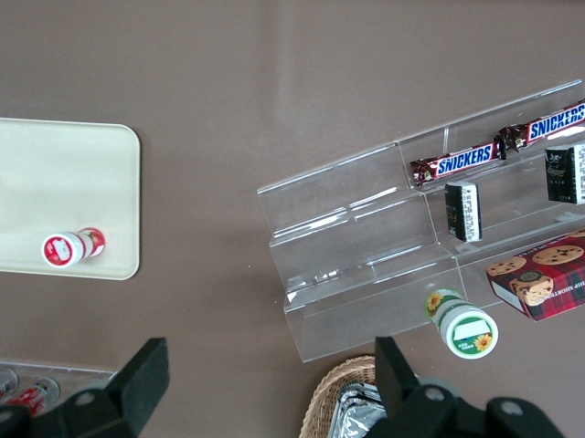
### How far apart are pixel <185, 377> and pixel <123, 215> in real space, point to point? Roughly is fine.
30 centimeters

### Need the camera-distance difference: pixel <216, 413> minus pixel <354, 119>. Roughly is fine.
9 centimeters

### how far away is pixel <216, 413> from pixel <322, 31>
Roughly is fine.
67 centimeters

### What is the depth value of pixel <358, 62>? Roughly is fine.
56 centimeters

